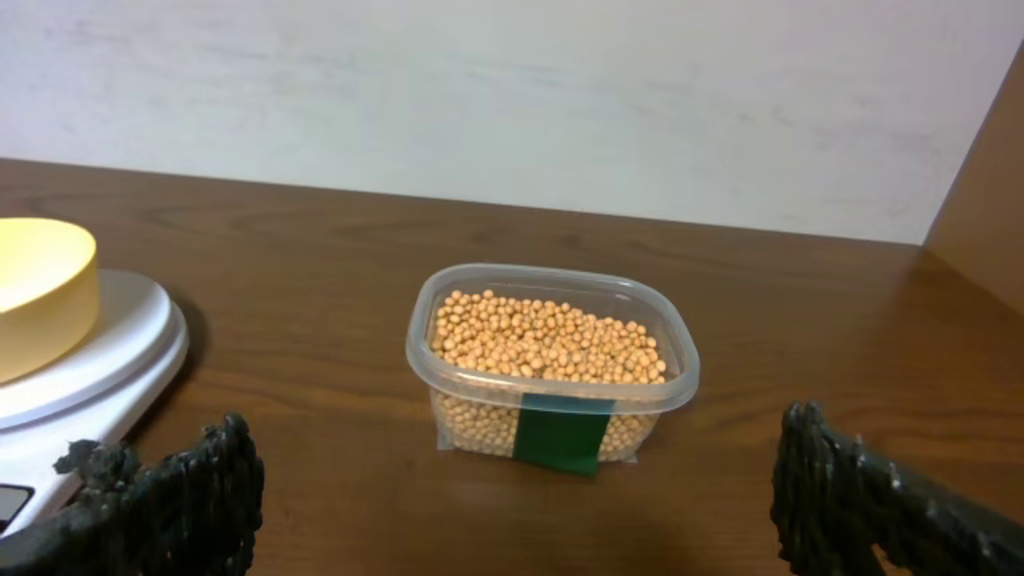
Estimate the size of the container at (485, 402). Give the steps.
Physical span: about 15.1 cm
Edge pixels: (407, 356), (698, 370)
Span in the image = sqrt((698 - 407)^2 + (370 - 356)^2) = 291 px
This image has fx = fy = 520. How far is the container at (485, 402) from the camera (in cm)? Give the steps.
Depth = focal length * physical span / span in the image = 520 * 15.1 / 291 = 27.0 cm
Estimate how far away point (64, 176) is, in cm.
58.9
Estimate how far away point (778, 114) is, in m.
0.574
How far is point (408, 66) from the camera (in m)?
0.541
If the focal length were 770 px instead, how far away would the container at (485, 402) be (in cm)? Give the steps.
Depth = focal length * physical span / span in the image = 770 * 15.1 / 291 = 40.0 cm
